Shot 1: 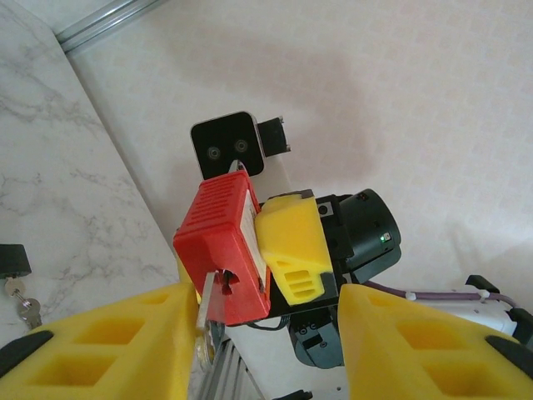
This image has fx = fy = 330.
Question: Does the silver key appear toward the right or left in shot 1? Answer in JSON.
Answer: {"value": "left"}

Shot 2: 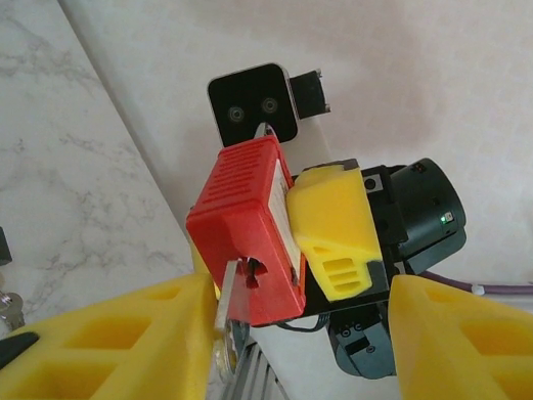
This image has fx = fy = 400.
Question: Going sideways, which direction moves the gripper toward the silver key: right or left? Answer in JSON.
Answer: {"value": "left"}

